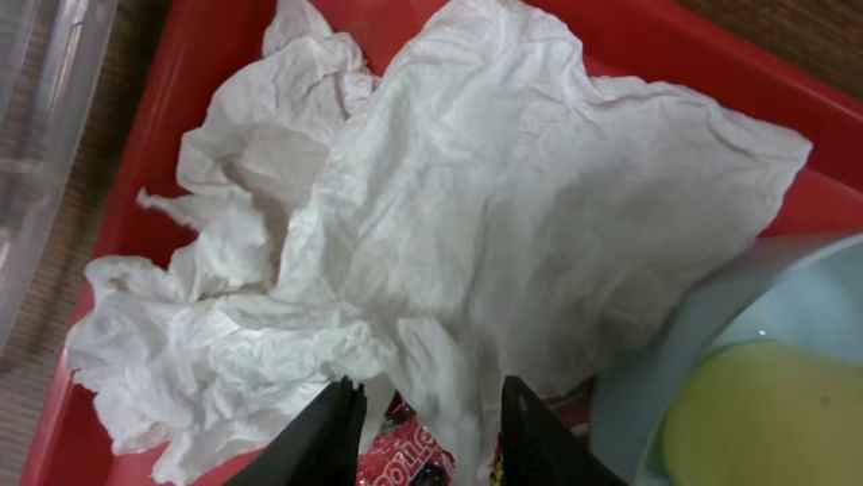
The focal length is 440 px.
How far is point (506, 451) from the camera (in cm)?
8.7
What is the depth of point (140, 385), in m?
0.09
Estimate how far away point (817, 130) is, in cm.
12.1
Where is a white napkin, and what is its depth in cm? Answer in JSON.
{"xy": [534, 193], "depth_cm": 10.0}
